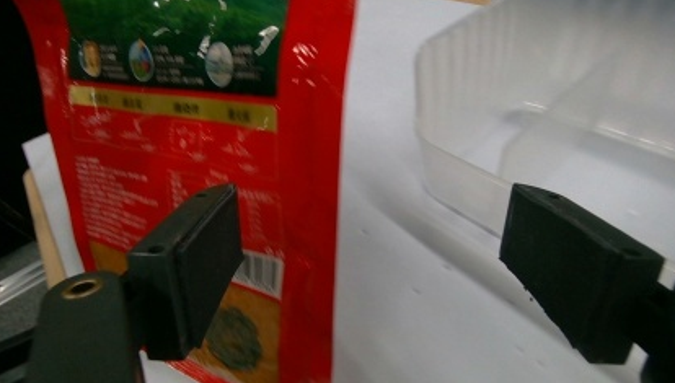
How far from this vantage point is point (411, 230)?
218mm

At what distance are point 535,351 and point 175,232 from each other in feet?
0.543

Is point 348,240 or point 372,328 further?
point 348,240

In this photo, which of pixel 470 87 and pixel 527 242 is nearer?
pixel 527 242

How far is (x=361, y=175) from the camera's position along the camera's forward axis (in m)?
0.259

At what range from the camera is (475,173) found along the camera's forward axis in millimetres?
179

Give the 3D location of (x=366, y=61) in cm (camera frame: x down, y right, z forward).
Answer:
(-14.0, 3.1, 37.8)

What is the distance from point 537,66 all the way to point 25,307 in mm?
1364

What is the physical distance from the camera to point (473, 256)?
199 mm

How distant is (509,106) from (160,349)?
283 millimetres

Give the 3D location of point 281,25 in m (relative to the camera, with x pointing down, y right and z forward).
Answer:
(-0.054, -0.018, 0.116)

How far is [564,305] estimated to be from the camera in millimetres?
78

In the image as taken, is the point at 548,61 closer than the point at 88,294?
No

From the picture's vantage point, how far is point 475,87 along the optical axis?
235 mm

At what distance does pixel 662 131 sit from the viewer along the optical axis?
0.223 m

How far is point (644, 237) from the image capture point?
0.625ft

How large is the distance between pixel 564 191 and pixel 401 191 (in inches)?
3.97

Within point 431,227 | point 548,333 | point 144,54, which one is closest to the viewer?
point 144,54

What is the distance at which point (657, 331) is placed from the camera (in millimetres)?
63

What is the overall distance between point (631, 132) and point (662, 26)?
0.066m

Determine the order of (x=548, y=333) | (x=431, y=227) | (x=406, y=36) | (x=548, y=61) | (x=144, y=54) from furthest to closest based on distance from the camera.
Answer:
(x=406, y=36), (x=548, y=61), (x=431, y=227), (x=548, y=333), (x=144, y=54)

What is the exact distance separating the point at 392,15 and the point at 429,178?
31.8 cm

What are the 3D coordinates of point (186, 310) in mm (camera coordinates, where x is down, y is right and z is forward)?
(24, -30, 70)
